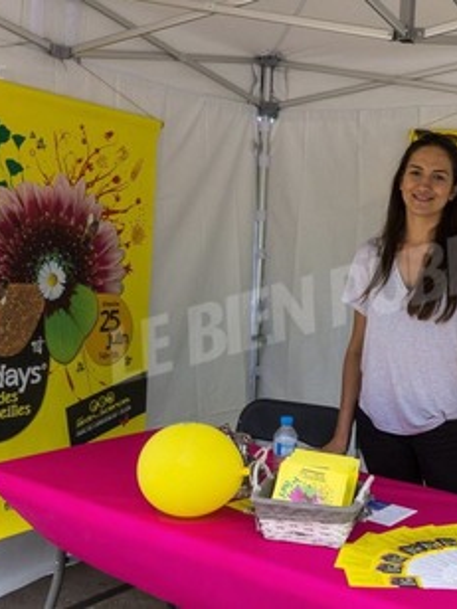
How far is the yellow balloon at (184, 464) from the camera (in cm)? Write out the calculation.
Endpoints: (135, 470), (247, 470)
True size ≈ 20.9 cm
Size in pixels = 247 − 135 = 112 px
Focal length ≈ 750 px
Depth = focal length × true size / size in pixels = 750 × 20.9 / 112 = 140.0 cm
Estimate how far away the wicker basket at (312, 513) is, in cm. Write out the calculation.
Endpoints: (250, 501), (368, 501)
True size ≈ 20.3 cm
Size in pixels = 368 − 250 = 118 px
Depth = focal length × true size / size in pixels = 750 × 20.3 / 118 = 129.0 cm
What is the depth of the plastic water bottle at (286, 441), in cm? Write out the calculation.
Endpoints: (290, 415), (276, 468)
True size ≈ 13.0 cm
Size in pixels = √((290 − 276)² + (468 − 415)²) = 55 px
Depth = focal length × true size / size in pixels = 750 × 13.0 / 55 = 177.3 cm
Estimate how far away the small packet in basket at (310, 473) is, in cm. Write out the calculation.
Endpoints: (277, 472), (358, 484)
True size ≈ 14.6 cm
Size in pixels = √((358 − 277)² + (484 − 472)²) = 82 px
Depth = focal length × true size / size in pixels = 750 × 14.6 / 82 = 133.5 cm
